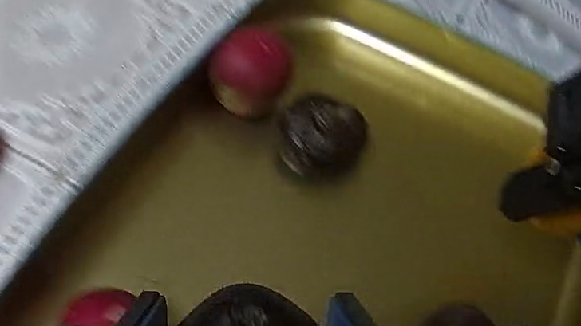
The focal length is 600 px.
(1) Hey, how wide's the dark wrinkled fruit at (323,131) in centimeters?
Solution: 4.1 cm
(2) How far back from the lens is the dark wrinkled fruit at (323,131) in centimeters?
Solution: 26.2 cm
